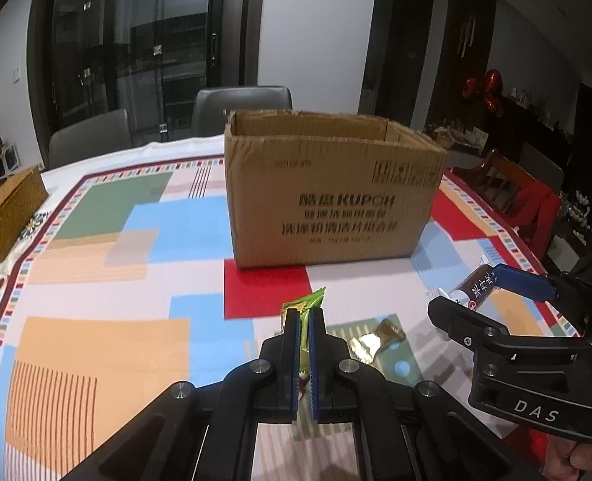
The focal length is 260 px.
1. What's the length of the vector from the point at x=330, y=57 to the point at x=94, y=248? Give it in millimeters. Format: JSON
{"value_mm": 1380}
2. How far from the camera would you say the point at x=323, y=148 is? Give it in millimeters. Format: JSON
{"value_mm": 211}
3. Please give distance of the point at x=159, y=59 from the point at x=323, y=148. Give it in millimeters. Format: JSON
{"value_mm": 1493}
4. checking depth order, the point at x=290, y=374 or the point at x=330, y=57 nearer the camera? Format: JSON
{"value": "point at x=290, y=374"}
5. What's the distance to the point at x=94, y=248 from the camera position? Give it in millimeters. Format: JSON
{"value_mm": 300}
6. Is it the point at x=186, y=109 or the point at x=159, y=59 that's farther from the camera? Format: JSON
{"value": "point at x=186, y=109"}
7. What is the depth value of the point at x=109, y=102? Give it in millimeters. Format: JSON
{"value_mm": 1082}
